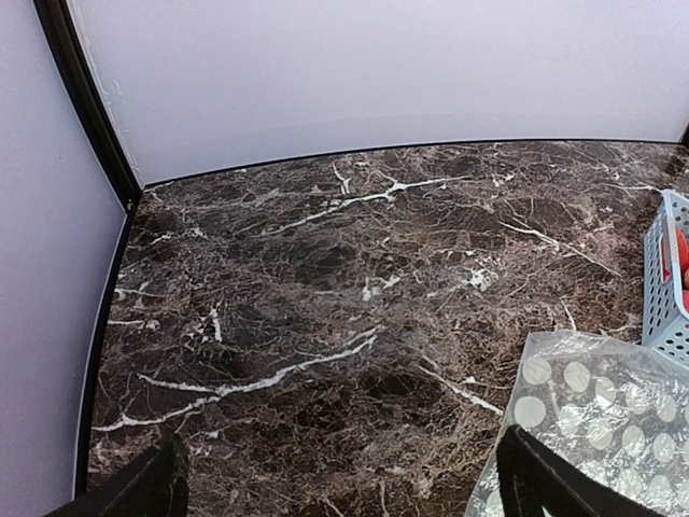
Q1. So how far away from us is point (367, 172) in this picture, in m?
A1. It's about 0.479 m away.

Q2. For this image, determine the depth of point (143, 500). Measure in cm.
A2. Estimated at 6.6 cm.

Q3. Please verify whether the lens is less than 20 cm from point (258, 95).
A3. no

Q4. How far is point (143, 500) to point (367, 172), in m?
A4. Just about 0.455 m.

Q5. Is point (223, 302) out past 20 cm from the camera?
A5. yes

